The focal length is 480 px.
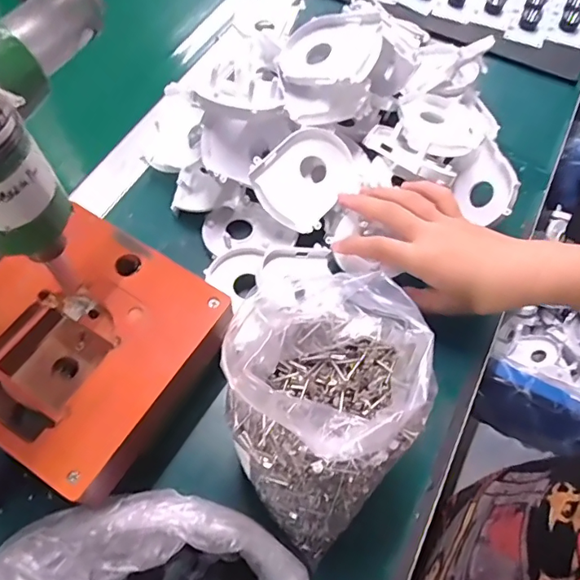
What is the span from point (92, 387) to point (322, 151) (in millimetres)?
255

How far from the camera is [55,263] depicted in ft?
1.081

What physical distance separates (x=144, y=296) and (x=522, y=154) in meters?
0.394

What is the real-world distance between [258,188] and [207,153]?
1.92 inches

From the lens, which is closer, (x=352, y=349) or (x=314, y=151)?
(x=352, y=349)

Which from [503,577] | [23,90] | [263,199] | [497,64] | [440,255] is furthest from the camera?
[497,64]

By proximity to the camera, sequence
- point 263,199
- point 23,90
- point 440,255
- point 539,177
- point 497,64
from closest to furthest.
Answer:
point 23,90 < point 440,255 < point 263,199 < point 539,177 < point 497,64

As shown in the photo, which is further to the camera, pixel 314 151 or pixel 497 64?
pixel 497 64

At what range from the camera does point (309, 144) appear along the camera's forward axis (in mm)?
403

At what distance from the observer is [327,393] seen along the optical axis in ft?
0.937

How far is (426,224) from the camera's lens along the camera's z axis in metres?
0.363

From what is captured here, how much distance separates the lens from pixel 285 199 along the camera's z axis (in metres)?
0.396

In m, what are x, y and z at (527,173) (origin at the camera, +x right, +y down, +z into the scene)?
(0.230, -0.113, 0.469)

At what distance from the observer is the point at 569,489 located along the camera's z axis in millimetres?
250

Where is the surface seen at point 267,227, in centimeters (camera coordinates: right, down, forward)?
(-1.9, -5.4, 42.1)

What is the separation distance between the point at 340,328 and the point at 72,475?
17.6cm

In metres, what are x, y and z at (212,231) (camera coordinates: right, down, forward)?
(-0.068, -0.051, 0.421)

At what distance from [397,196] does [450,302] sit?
0.301 feet

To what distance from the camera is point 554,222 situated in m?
0.762

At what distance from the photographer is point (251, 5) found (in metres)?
0.551

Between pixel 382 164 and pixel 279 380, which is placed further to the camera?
pixel 382 164

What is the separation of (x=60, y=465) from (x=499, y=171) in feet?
1.283

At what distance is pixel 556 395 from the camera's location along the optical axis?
1.744 feet
